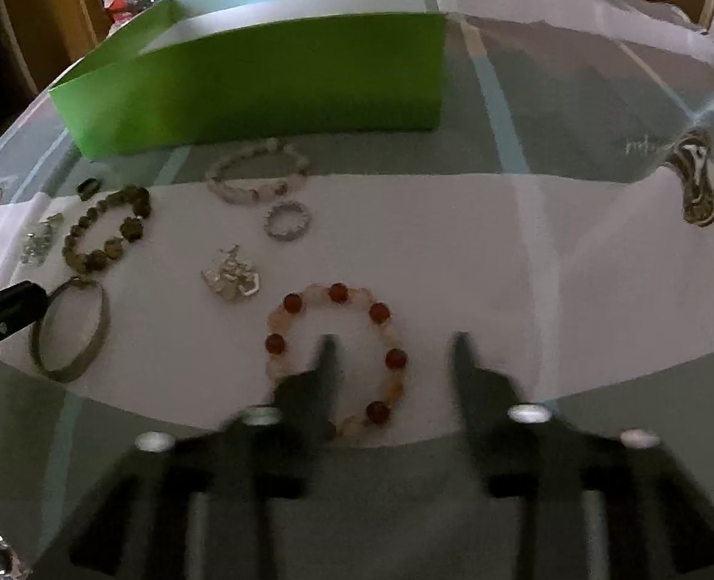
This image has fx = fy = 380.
Input: Estimate the camera's range to point (535, 349). Spell it out.
Output: Thirteen centimetres
Input: Tell me the distance from the camera to point (111, 425). Spell it out.
Output: Thirteen centimetres
Input: the depth at point (257, 297)? Spell it out.
Output: Sixteen centimetres
Input: For this image, is point (549, 265) less than 19 centimetres away from the camera? Return a boolean.
Output: True
Input: Estimate how far from the lens point (110, 288) is. Spell it out.
Output: Seventeen centimetres
Input: Of point (287, 433) and point (366, 326), which one is farther from the camera?
Output: Point (366, 326)
